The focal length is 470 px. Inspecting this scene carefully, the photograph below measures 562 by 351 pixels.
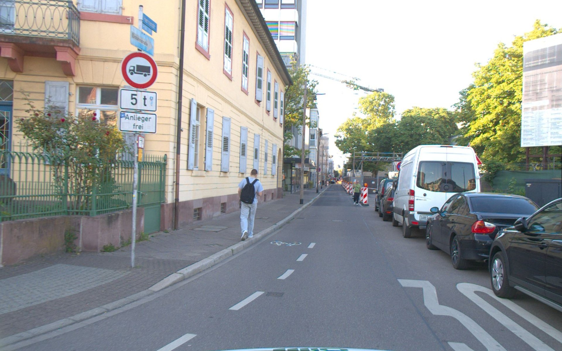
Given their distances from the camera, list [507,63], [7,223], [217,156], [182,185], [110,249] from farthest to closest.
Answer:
1. [507,63]
2. [217,156]
3. [182,185]
4. [110,249]
5. [7,223]

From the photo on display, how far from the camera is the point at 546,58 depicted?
89.4 feet

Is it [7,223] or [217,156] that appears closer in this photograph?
[7,223]

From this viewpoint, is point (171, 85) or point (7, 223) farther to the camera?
point (171, 85)

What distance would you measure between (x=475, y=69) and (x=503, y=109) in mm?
5645

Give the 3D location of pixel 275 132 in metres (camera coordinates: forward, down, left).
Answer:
(32.89, -2.69, 0.71)

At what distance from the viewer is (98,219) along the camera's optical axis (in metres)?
8.90

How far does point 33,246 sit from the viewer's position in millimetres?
7737

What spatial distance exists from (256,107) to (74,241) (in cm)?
1742

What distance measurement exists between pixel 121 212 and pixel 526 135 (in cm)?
2574

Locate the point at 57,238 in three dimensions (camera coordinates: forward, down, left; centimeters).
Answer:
(840, 112, 406)

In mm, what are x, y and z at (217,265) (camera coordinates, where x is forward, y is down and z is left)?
(8442, 1587, 1222)

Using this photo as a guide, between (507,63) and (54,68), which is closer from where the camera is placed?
(54,68)

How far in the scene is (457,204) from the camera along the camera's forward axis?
378 inches

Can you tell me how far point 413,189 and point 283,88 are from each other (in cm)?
2598

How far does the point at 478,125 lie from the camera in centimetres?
5110

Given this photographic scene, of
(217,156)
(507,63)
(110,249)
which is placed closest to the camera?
(110,249)

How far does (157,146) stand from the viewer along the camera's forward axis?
41.3ft

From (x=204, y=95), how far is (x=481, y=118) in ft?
141

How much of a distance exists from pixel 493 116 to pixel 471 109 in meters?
5.35

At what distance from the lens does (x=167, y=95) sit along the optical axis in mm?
12632

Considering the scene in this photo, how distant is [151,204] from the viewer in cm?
1171

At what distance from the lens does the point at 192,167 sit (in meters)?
14.4
